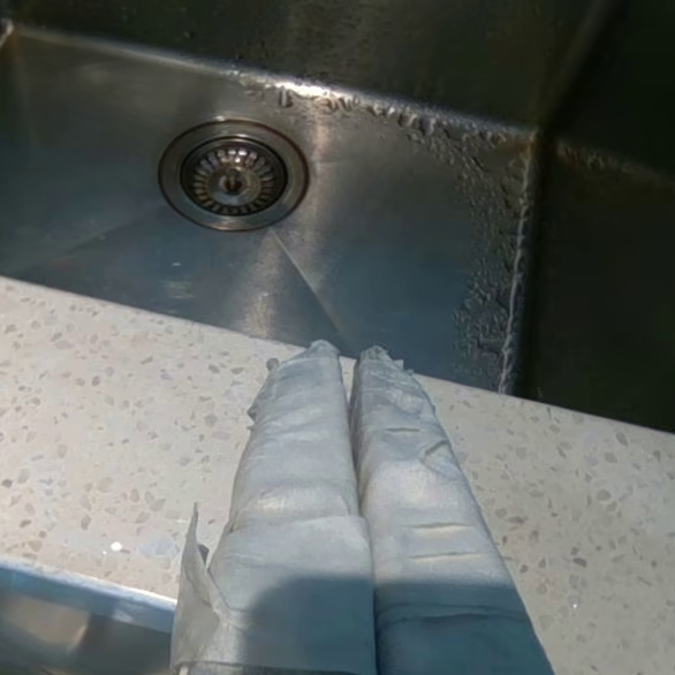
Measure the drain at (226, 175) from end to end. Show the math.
Actual size ≈ 11.6 cm
Endpoints: (159, 175), (305, 175)
Size in the image = 305 − 159 = 146 px
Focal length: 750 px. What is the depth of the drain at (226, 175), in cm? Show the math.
Depth = focal length × actual size / size in the image = 750 × 11.6 / 146 = 59.6 cm
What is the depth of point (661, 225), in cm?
34.1
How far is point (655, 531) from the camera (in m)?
0.228
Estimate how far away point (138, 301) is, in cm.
53.3
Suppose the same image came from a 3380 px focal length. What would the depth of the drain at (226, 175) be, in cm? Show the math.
Depth = focal length × actual size / size in the image = 3380 × 11.6 / 146 = 268.5 cm
